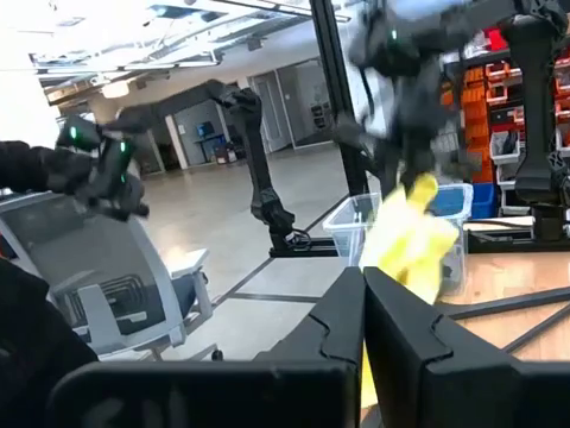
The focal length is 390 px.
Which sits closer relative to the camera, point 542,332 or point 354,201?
point 542,332

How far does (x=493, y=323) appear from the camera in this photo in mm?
537

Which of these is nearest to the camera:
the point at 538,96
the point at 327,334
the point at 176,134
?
the point at 327,334

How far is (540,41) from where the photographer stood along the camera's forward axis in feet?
1.865

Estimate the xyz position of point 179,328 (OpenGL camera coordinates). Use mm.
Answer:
(-398, -439, -1504)

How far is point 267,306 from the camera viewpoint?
100.15 inches

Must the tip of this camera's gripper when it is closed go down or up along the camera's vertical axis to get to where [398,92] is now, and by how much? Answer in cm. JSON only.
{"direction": "up", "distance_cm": 16.2}

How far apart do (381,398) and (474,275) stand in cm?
68.5

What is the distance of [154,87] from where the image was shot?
5.709 m

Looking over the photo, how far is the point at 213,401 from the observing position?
0.115 ft

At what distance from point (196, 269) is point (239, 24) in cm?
483.2

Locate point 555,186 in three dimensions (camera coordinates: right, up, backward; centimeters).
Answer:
(47.4, 4.9, -62.4)

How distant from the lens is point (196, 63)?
5639 millimetres

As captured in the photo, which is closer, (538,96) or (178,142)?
(538,96)

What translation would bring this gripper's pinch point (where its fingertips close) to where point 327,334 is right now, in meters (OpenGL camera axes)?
(-0.014, -0.002, 0.043)

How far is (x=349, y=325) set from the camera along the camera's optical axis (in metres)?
0.068

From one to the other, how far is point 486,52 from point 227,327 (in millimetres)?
2321

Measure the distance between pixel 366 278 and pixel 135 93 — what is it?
625.3cm

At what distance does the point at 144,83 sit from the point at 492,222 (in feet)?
18.866

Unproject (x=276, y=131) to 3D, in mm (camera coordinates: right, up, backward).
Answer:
(-118, 1243, -5809)

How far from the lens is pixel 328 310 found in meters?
0.075

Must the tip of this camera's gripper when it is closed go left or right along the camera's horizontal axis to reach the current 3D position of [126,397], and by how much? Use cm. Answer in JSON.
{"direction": "left", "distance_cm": 3.6}

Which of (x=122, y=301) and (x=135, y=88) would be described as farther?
(x=135, y=88)

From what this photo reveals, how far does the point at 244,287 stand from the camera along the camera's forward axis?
2.934 meters

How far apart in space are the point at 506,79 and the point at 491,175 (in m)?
0.601

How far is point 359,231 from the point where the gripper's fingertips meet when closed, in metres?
0.561

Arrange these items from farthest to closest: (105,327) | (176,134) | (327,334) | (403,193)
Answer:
(176,134)
(105,327)
(403,193)
(327,334)
